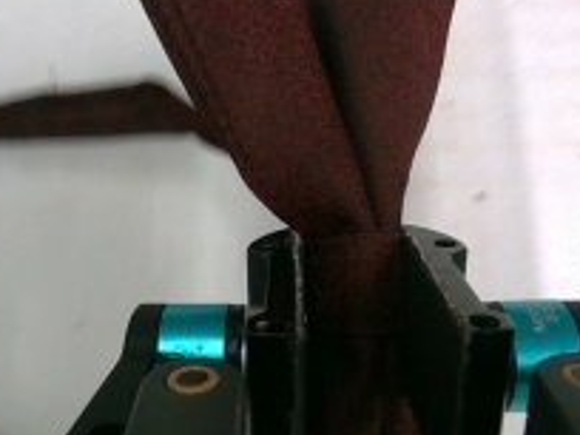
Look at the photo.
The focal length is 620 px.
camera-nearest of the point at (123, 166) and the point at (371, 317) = point at (371, 317)
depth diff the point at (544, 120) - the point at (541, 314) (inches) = 3.6
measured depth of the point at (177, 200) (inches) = 6.0
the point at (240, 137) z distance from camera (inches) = 4.0
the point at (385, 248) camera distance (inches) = 4.1
